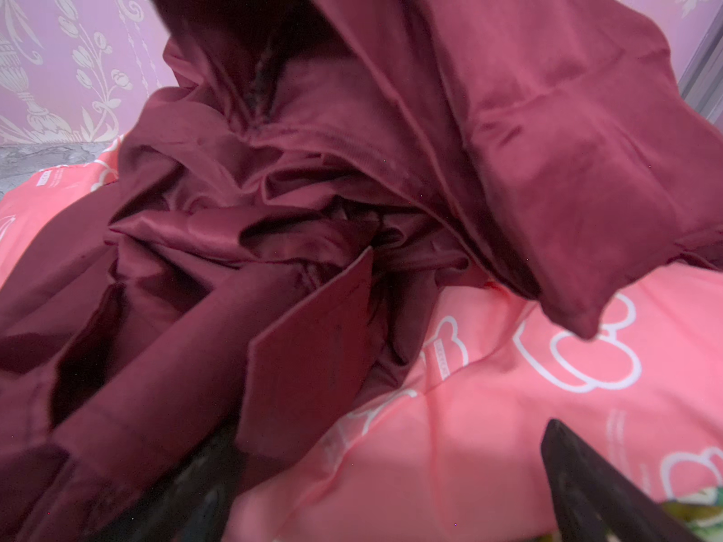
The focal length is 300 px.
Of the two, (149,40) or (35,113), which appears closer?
(149,40)

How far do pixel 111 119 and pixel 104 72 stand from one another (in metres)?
0.07

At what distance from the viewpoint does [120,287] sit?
0.353ft

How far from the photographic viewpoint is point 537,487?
9.3cm

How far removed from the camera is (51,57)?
43.0 centimetres

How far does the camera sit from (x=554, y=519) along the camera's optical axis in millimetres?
88

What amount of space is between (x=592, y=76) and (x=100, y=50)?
0.55 meters

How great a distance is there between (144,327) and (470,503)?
11.4cm

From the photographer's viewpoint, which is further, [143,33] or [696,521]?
[143,33]

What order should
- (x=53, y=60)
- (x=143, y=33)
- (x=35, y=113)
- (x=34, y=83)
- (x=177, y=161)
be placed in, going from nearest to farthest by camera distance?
(x=177, y=161)
(x=143, y=33)
(x=53, y=60)
(x=34, y=83)
(x=35, y=113)

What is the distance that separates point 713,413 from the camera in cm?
8.6

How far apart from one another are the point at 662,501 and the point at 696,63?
1.483 feet

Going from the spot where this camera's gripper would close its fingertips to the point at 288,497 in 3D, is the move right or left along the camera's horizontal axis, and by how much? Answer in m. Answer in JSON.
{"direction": "left", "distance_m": 0.031}

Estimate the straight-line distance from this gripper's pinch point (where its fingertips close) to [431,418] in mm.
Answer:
25

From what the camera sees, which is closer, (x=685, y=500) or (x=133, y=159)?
(x=685, y=500)

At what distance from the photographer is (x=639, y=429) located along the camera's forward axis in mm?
90

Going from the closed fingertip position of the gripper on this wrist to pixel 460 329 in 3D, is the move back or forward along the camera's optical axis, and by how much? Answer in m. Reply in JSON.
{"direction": "forward", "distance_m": 0.032}

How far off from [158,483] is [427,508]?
0.07m

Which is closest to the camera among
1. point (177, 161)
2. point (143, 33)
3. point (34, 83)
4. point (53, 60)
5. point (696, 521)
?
point (696, 521)

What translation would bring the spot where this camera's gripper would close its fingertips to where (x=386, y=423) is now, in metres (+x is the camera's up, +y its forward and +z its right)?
(-0.004, 0.017, 0.002)

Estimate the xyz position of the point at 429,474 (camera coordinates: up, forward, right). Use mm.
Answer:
(-64, 101, 23)

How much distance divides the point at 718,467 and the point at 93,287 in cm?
21.5

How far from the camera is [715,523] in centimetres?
8.1

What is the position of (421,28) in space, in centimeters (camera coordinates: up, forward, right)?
(4.7, 6.2, 1.3)

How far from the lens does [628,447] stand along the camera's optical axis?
0.297 ft

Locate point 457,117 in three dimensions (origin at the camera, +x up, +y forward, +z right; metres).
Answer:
(0.031, 0.064, 0.021)

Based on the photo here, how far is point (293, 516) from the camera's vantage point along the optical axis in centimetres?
10.3
